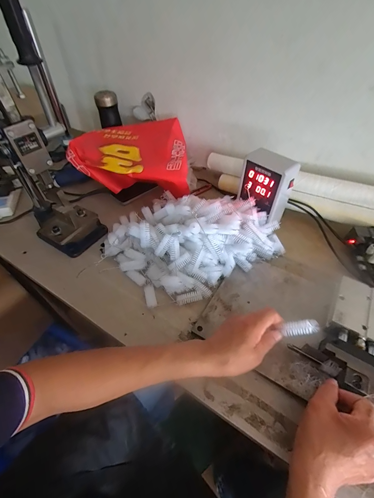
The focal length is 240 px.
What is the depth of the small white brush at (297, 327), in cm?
36.4
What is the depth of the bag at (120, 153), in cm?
69.9
